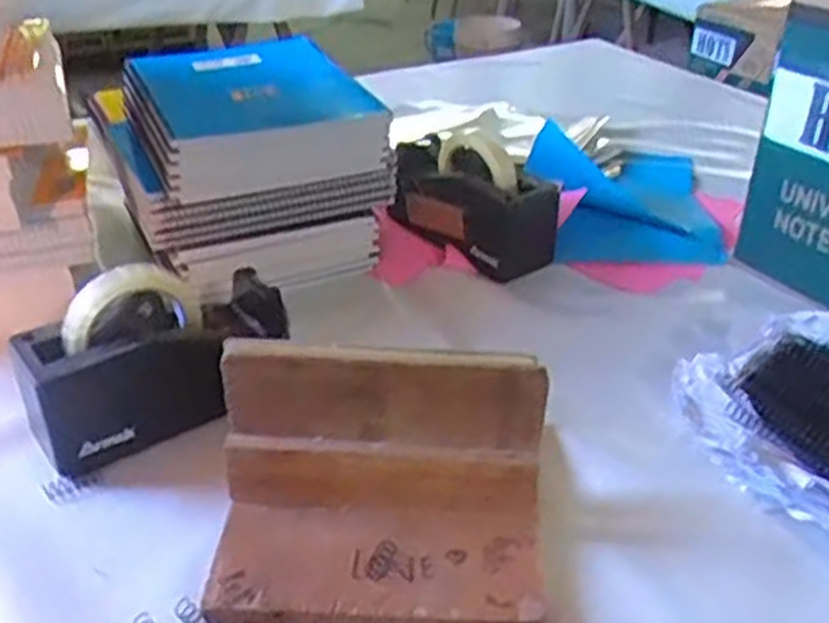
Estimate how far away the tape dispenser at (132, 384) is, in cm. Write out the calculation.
Edges: (26, 413), (290, 335)
Real size ≈ 21.0 cm
Size in pixels = √((290 − 26)² + (413 − 335)²) = 275 px
Focal length ≈ 860 px
Distance = focal length × real size / size in pixels = 860 × 21.0 / 275 = 65.7 cm
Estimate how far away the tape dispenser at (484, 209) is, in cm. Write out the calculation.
Edges: (395, 181), (555, 245)
Real size ≈ 17.7 cm
Size in pixels = √((555 − 395)² + (245 − 181)²) = 172 px
Distance = focal length × real size / size in pixels = 860 × 17.7 / 172 = 88.5 cm
